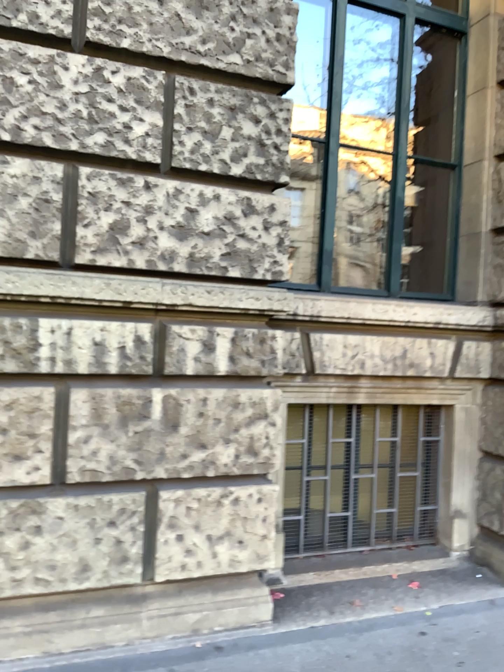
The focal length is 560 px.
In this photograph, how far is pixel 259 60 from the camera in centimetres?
289

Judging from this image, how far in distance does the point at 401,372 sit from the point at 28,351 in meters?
2.25

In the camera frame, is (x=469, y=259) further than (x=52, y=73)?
Yes

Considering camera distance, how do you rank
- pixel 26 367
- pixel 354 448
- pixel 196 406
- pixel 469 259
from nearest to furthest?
1. pixel 26 367
2. pixel 196 406
3. pixel 354 448
4. pixel 469 259

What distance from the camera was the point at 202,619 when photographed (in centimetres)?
281

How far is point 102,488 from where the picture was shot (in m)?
2.67

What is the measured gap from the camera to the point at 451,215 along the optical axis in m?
4.02

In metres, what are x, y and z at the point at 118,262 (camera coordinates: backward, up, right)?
(-2.67, 0.31, -0.63)

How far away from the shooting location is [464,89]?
3.98 meters

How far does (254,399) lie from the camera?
9.55 feet

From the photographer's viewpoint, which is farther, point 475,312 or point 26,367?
point 475,312

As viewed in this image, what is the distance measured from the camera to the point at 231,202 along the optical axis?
287 centimetres

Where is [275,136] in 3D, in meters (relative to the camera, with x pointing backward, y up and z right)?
(-2.95, 1.01, 0.13)

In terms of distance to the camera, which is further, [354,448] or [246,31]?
[354,448]

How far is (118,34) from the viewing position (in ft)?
8.65

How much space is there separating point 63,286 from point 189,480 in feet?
3.69

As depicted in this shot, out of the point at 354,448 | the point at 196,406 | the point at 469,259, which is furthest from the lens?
the point at 469,259

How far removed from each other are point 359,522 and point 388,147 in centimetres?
261

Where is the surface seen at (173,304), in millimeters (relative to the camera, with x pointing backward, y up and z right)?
(-2742, 118, -379)

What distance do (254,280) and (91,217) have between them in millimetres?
883

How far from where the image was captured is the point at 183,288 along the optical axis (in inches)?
109

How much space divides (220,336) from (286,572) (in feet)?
5.15

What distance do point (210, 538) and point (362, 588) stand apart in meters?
1.12
